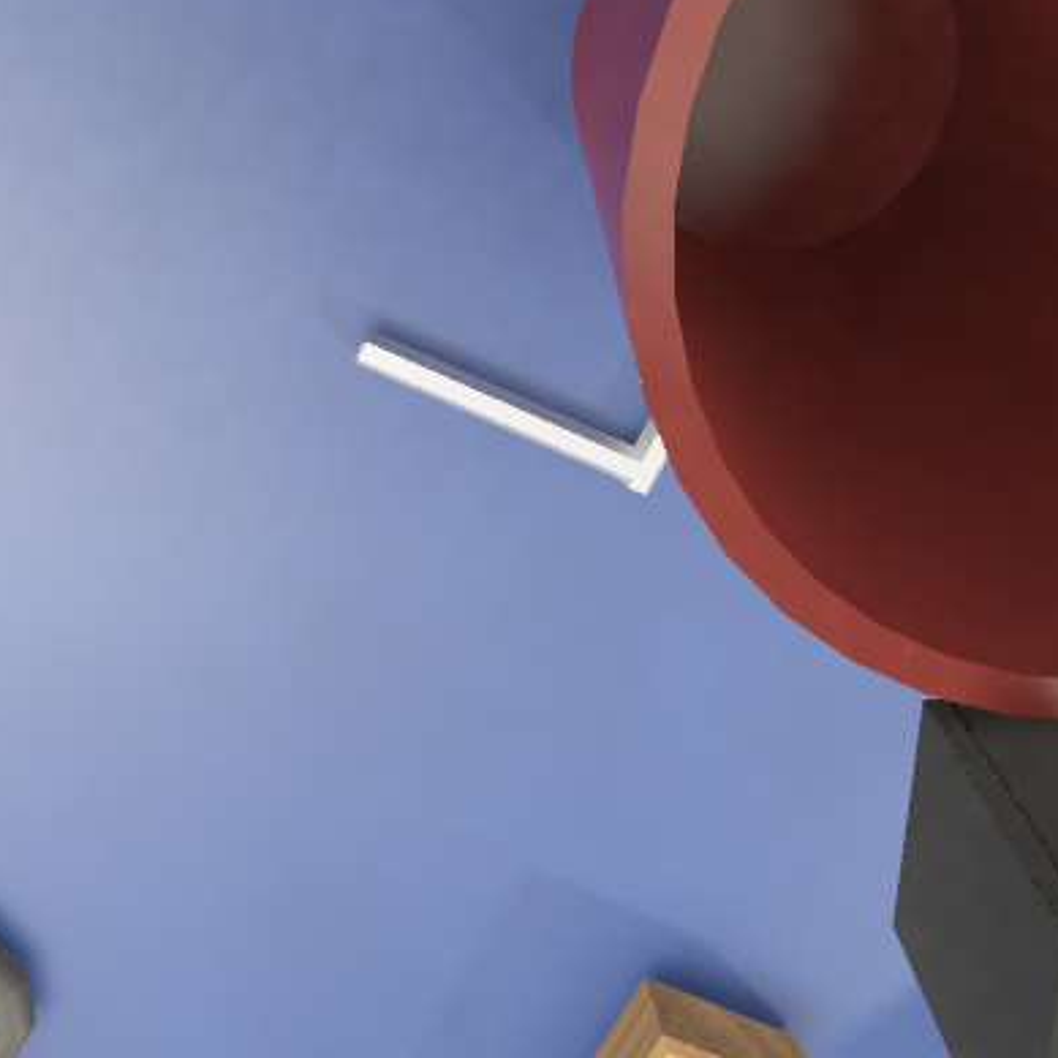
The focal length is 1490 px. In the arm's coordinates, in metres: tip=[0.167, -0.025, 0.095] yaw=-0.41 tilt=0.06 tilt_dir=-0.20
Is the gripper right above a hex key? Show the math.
Hex key: pixel (515, 412)
Spot straight below the gripper: (390, 428)
Error right in the image ≈ 0.015 m
Error up in the image ≈ 0.003 m
Image right, in the arm's axes = (cos(yaw), sin(yaw)) = (cos(-0.41), sin(-0.41)) = (0.917, -0.399)
Image up, in the arm's axes = (-sin(yaw), cos(yaw)) = (0.399, 0.917)
Move = error right · image right + error up · image up = 0.015 · (0.917, -0.399) + 0.003 · (0.399, 0.917) = (0.015, -0.003) m
New position = tip + move = (0.167, -0.025) + (0.015, -0.003) = (0.182, -0.028) m
Length of the move = √(0.015² + (-0.003)²) = 0.015 m
Lined up (within 0.02 m)? 0.015 < 0.02, so yes
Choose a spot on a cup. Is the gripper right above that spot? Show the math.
Cup: pixel (996, 216)
Spot straight below the gripper: (390, 428)
Error right in the image ≈ 0.064 m
Error up in the image ≈ 0.031 m
Image right, in the arm's axes = (cos(yaw), sin(yaw)) = (cos(-0.41), sin(-0.41)) = (0.917, -0.399)
Image up, in the arm's axes = (-sin(yaw), cos(yaw)) = (0.399, 0.917)
Move = error right · image right + error up · image up = 0.064 · (0.917, -0.399) + 0.031 · (0.399, 0.917) = (0.071, 0.003) m
New position = tip + move = (0.167, -0.025) + (0.071, 0.003) = (0.238, -0.022) m
Length of the move = √(0.071² + 0.003²) = 0.071 m
Lined up (within 0.02 m)? 0.071 ≥ 0.02, so no
